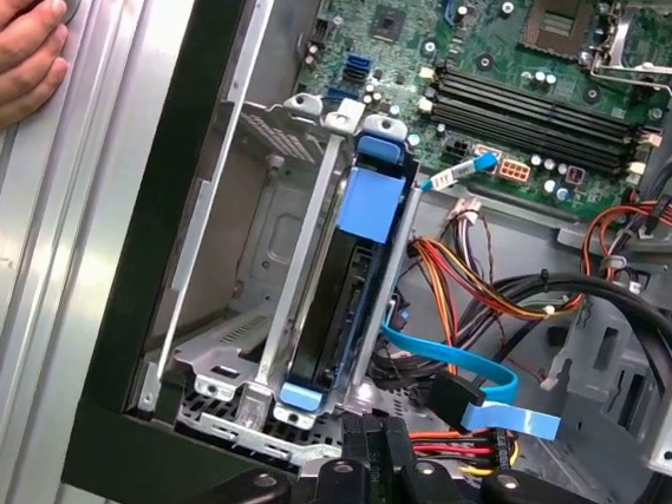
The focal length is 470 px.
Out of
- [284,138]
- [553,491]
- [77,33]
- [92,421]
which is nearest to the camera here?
[553,491]

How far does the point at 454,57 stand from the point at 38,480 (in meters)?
0.457

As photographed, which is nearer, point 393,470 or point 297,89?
point 393,470

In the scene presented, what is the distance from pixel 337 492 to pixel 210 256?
0.191 m

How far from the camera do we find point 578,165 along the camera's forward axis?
1.018 feet

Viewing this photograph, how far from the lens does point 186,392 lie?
7.43 inches

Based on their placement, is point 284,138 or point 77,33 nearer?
point 284,138

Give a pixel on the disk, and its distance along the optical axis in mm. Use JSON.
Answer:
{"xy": [346, 307], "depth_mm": 194}

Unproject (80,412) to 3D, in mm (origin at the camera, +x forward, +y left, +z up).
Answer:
(184, 100, -63)

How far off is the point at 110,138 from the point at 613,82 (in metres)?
0.366

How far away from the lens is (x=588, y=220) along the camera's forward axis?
0.317m

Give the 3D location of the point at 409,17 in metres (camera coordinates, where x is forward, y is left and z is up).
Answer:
(0.320, -0.051, 0.162)

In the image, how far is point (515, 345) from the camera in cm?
32.9

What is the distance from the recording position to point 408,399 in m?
0.279

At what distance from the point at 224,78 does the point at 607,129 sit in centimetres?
25.6

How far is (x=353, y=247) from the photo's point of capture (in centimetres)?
19.2

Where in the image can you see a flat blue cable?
(485, 396)

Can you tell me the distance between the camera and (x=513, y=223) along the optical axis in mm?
328

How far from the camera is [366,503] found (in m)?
0.094
